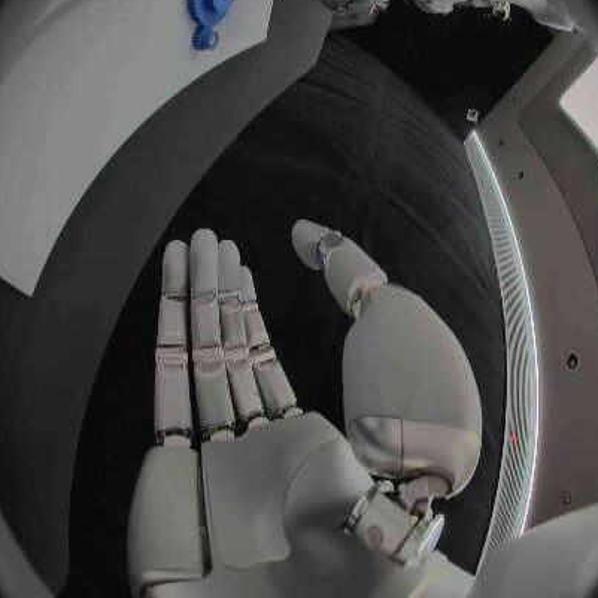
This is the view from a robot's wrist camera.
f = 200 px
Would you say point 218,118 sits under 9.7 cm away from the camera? no
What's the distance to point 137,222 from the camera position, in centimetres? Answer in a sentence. Along the camera's viewing axis, point 137,222 is 17.7 cm out.
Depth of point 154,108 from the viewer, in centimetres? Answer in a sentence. In this image, the depth of point 154,108 is roughly 12.3 cm.
